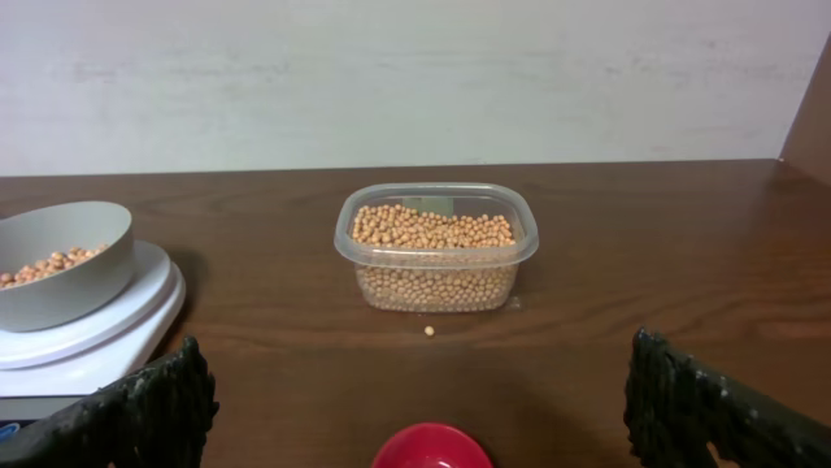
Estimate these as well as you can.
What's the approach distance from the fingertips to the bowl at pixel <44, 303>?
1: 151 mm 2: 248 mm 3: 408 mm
1
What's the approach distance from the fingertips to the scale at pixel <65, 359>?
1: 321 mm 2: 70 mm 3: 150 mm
3
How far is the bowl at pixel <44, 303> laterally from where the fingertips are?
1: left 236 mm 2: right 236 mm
1
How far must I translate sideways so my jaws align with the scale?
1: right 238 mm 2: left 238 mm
2
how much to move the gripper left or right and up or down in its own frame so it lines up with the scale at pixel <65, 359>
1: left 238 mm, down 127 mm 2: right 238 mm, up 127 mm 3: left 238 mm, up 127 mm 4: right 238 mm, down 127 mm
1
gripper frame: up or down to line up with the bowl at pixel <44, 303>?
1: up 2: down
2
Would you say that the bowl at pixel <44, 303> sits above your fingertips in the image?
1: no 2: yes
2
